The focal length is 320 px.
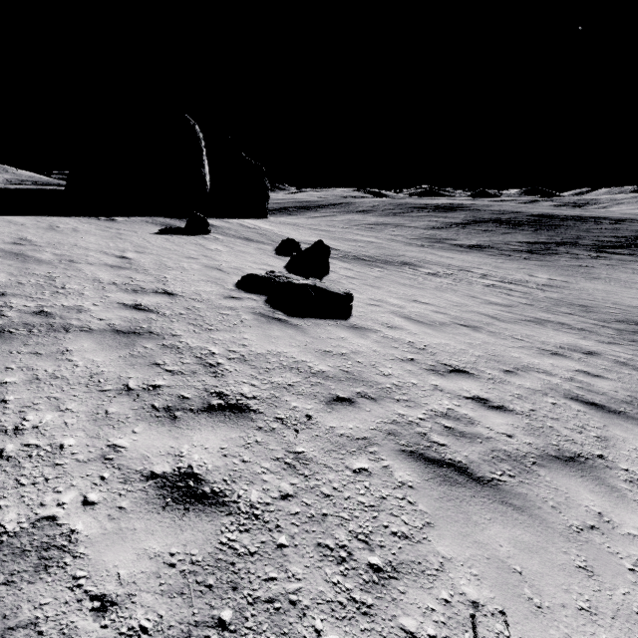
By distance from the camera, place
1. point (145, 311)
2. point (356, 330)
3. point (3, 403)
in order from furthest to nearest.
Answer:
1. point (356, 330)
2. point (145, 311)
3. point (3, 403)

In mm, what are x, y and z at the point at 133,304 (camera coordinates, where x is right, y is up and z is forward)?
(-3299, 256, 5660)

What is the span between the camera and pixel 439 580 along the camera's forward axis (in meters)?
2.11

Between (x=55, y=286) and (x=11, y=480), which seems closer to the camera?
(x=11, y=480)

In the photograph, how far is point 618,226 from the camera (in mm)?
43750

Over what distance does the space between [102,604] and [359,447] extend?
7.18ft

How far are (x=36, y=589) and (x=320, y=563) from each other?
5.09ft

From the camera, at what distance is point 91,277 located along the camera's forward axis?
6.62m

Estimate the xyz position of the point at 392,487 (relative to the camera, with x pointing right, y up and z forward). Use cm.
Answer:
(64, -148, 279)

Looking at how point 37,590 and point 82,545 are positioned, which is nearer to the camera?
point 37,590

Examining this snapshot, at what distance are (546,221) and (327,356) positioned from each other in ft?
185

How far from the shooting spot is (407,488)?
9.21ft

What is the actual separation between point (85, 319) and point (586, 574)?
6.24 meters

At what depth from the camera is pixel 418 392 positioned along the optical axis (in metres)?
4.61

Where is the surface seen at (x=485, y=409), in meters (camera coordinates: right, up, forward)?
(2.38, -1.28, 4.54)

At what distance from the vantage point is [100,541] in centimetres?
194

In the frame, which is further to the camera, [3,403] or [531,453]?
[531,453]

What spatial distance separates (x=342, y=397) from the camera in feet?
13.3

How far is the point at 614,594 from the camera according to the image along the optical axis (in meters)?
2.25

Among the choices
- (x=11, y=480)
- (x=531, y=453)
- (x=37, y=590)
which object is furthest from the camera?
(x=531, y=453)

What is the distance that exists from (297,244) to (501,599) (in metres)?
16.2

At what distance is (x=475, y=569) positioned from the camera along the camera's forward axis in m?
2.23

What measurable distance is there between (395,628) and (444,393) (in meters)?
3.33
